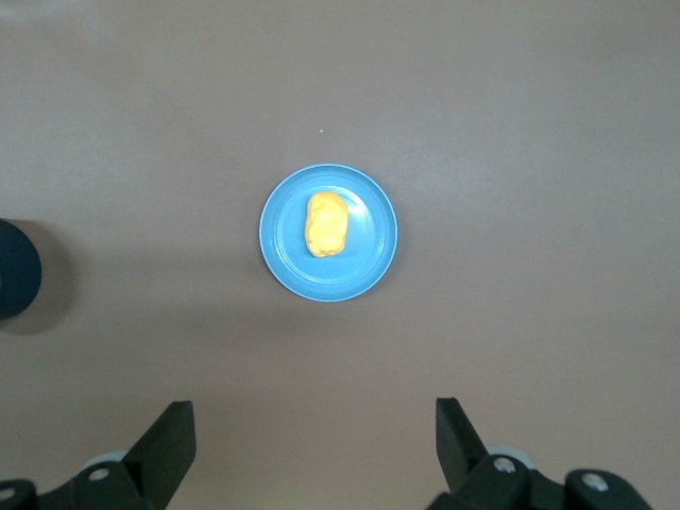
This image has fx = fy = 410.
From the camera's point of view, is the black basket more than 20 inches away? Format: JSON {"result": null}
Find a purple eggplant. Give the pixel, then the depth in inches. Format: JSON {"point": null, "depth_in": null}
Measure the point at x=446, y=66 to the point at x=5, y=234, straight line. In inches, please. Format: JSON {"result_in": 26.0}
